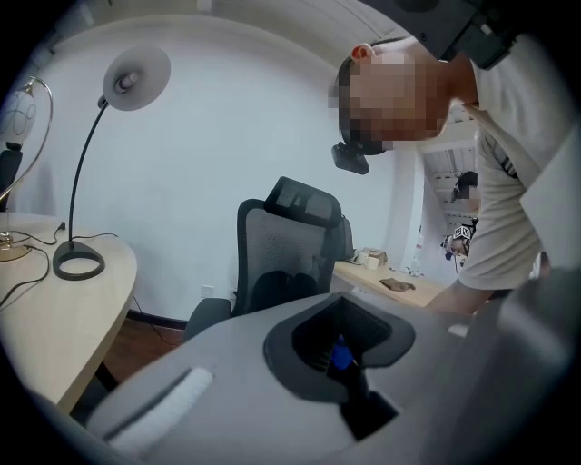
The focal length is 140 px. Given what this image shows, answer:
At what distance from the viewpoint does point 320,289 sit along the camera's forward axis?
57.7 centimetres

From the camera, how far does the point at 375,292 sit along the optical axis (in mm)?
586
